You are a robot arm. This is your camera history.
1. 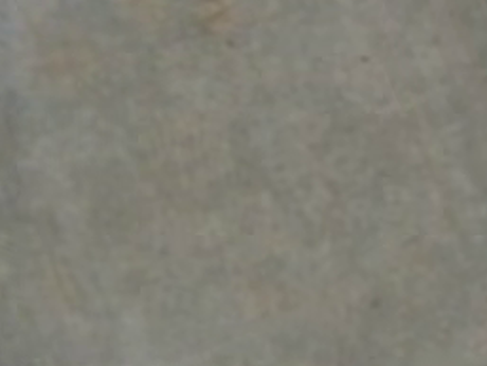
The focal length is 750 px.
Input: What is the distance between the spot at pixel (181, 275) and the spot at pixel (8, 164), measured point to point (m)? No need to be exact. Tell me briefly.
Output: Approximately 0.18 meters.
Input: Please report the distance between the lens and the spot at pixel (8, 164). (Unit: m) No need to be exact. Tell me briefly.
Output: I'd estimate 0.71 meters.
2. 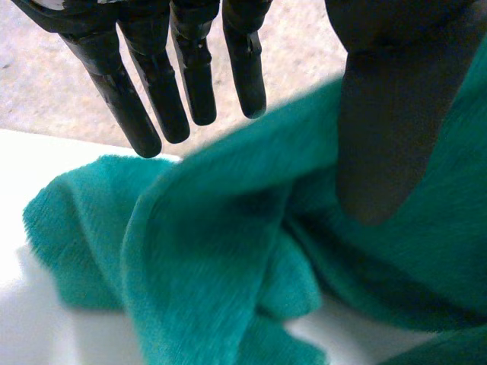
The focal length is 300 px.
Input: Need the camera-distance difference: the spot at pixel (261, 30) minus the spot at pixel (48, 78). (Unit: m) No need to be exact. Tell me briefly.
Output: The spot at pixel (261, 30) sits 0.13 meters further back.
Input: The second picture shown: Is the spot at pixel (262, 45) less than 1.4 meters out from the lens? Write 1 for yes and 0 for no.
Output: 1
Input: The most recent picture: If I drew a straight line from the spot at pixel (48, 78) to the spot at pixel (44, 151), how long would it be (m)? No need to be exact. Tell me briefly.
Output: Just about 0.14 meters.
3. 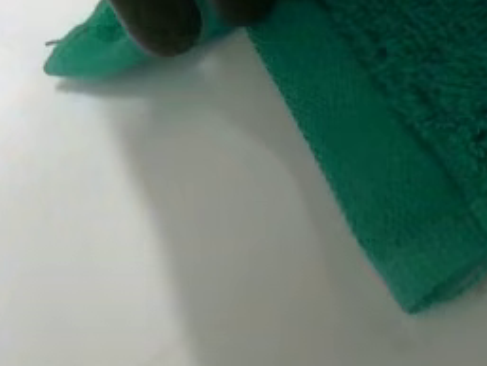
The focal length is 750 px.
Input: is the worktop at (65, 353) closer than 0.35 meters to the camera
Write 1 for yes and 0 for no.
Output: 1
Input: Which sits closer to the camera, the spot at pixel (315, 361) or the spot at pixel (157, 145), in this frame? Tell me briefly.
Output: The spot at pixel (315, 361) is closer to the camera.
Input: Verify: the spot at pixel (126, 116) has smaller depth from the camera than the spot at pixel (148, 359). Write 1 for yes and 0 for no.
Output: 0
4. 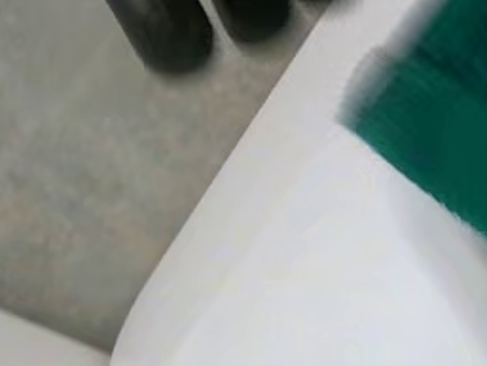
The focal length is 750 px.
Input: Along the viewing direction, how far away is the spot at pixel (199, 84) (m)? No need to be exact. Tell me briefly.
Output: Its depth is about 0.56 meters.
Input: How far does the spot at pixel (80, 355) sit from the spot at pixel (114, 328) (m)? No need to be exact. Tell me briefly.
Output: roughly 0.04 meters
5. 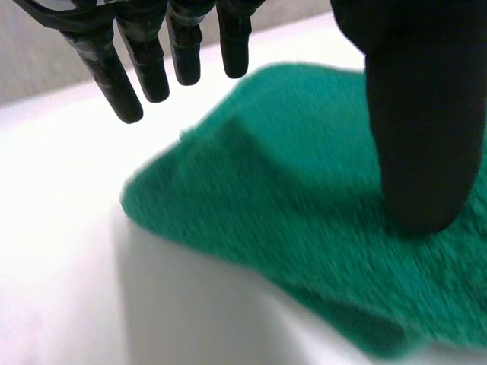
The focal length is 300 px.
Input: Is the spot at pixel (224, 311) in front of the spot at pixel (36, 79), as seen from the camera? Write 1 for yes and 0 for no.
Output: 1
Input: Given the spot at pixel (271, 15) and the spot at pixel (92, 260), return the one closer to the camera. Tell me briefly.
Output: The spot at pixel (92, 260) is closer to the camera.
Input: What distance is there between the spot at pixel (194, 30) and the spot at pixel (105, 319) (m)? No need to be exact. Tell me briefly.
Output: Close to 0.23 meters.
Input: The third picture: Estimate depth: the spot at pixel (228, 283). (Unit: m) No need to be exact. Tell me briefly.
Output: 0.13 meters from the camera.
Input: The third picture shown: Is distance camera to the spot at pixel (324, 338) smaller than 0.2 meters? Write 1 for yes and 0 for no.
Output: 1
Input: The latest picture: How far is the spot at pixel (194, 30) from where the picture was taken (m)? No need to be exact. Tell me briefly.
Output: Close to 0.24 meters.
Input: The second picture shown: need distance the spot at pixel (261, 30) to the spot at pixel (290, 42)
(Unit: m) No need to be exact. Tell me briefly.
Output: 0.08 meters or so.
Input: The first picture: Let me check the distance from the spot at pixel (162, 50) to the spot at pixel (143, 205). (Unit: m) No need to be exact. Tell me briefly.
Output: Approximately 0.14 meters.
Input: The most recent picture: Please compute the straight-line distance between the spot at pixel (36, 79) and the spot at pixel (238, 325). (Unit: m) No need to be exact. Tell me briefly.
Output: About 0.62 meters apart.
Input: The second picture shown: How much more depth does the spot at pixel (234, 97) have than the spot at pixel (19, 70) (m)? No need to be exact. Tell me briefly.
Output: 0.17 meters more distance.
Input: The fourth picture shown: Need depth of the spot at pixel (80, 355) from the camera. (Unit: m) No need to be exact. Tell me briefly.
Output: I'd say 0.59 meters.
